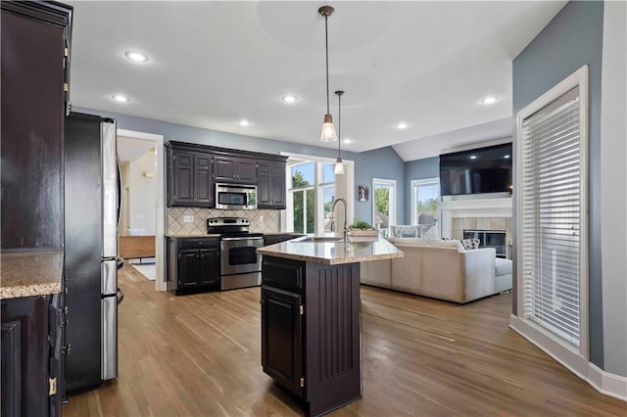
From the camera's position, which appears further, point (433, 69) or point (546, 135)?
point (433, 69)

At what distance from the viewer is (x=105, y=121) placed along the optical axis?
2.29m

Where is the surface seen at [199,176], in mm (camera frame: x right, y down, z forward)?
(-1781, -497, 5387)

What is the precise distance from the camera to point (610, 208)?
215cm

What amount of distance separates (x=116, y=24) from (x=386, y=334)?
3.46m

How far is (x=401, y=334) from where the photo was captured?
3207 millimetres

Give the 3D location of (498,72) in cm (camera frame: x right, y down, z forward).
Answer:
(196, -144, 366)

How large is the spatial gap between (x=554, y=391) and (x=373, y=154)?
22.4 feet

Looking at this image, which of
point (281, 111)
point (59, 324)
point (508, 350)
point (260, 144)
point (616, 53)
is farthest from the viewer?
point (260, 144)

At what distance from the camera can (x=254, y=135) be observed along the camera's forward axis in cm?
628

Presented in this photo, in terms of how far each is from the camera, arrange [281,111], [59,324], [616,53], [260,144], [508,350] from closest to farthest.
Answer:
[59,324]
[616,53]
[508,350]
[281,111]
[260,144]

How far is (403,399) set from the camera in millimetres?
2070

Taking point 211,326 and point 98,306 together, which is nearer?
point 98,306

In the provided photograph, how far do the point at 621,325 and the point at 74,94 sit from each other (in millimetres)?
5569

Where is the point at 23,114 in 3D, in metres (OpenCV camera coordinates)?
(-1.07, -0.35, 1.28)

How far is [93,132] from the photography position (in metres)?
2.23

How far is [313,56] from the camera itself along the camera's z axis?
323 cm

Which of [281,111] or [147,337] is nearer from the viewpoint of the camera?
[147,337]

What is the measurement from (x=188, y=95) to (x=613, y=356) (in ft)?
15.1

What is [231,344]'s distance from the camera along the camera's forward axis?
119 inches

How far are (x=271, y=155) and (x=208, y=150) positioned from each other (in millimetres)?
1176

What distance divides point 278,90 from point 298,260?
279 centimetres

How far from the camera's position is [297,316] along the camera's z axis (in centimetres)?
194
